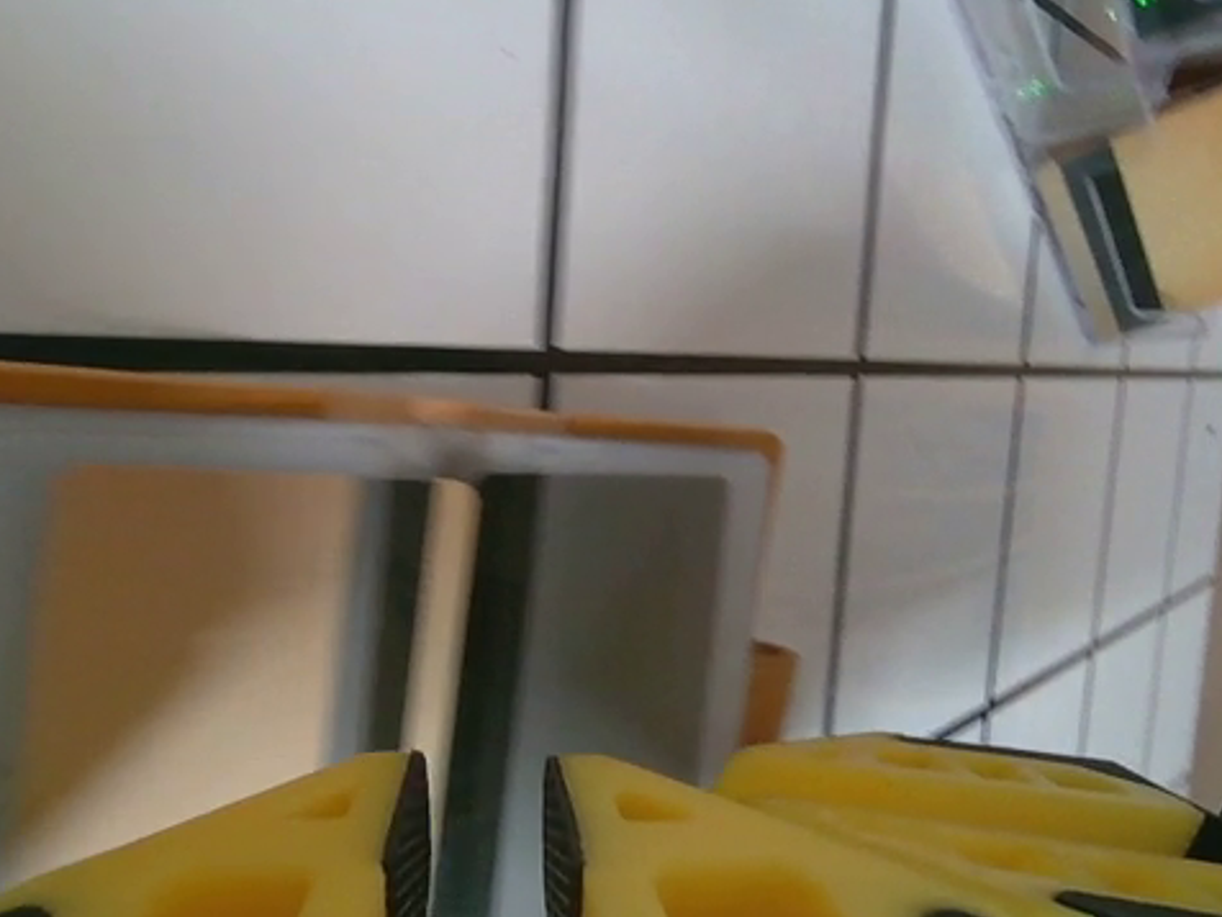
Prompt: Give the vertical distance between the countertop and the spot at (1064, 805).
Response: 7 centimetres

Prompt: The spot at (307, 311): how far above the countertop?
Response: 0 centimetres

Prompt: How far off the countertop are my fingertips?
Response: 4 centimetres

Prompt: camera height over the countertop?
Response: 10 centimetres

